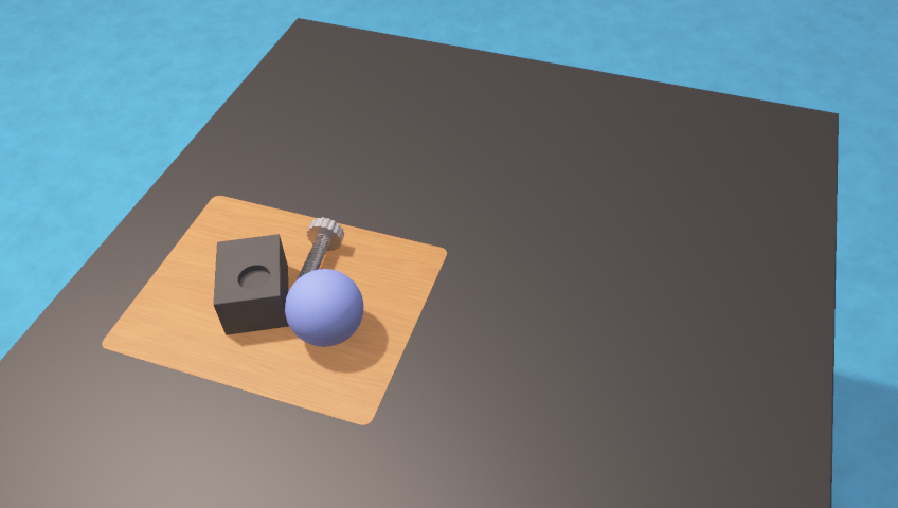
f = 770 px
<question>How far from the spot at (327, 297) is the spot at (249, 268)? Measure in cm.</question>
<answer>11</answer>
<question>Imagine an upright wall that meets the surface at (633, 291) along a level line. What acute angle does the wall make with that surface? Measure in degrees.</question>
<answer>90</answer>
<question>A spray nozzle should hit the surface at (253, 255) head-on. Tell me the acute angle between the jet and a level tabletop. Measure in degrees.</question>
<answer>90</answer>
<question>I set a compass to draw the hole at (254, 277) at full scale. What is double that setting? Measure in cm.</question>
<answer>3</answer>
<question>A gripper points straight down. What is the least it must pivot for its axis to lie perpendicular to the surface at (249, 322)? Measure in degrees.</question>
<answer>90</answer>
